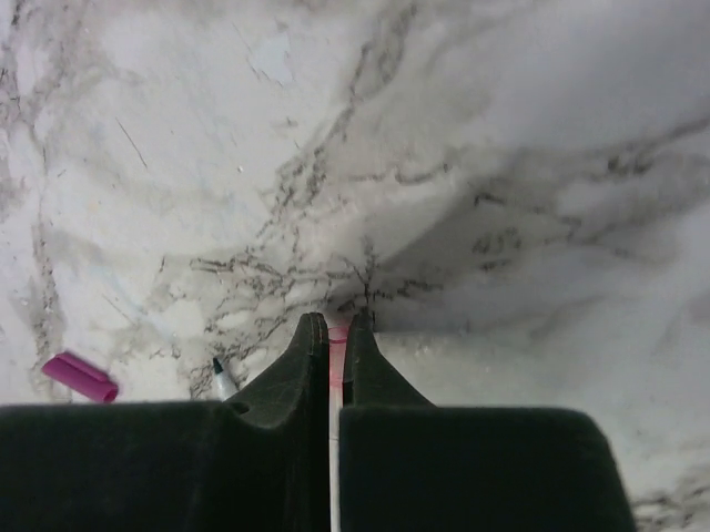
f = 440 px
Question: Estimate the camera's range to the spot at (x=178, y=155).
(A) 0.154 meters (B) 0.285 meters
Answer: A

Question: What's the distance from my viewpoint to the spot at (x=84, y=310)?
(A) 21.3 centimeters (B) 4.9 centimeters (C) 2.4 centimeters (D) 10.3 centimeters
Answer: A

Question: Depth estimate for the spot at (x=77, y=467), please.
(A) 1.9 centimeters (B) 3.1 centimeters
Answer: B

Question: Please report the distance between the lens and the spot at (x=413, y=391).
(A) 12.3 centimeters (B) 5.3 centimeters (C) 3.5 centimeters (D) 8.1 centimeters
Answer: D

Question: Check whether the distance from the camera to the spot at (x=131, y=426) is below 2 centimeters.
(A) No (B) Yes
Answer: A

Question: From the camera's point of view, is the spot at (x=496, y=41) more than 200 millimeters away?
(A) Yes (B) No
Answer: B

